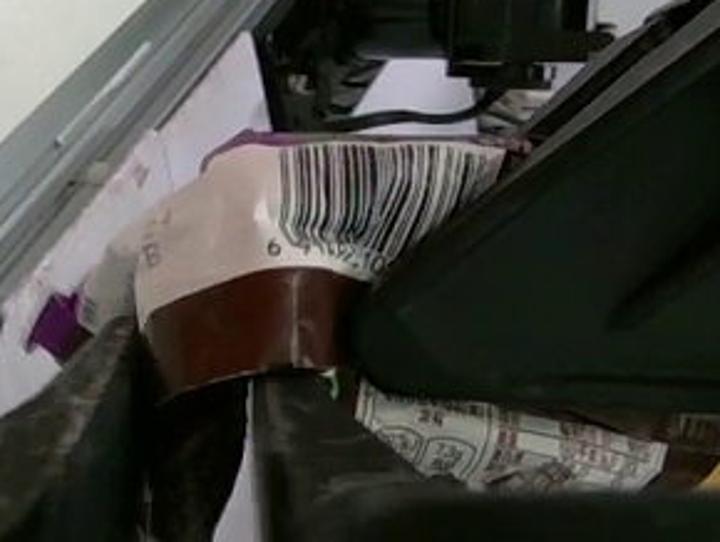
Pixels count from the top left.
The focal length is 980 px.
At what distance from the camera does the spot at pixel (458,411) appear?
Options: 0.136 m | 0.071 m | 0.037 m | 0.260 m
0.136 m
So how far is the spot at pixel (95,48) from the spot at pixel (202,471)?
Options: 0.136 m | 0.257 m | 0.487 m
0.257 m
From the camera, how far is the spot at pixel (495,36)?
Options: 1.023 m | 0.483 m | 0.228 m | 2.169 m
0.483 m
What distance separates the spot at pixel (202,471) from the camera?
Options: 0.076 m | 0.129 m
0.129 m
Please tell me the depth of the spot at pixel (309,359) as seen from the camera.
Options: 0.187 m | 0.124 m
0.124 m
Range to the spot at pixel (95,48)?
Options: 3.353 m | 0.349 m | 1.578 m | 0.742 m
0.349 m
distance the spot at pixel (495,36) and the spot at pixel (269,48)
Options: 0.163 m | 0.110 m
0.110 m
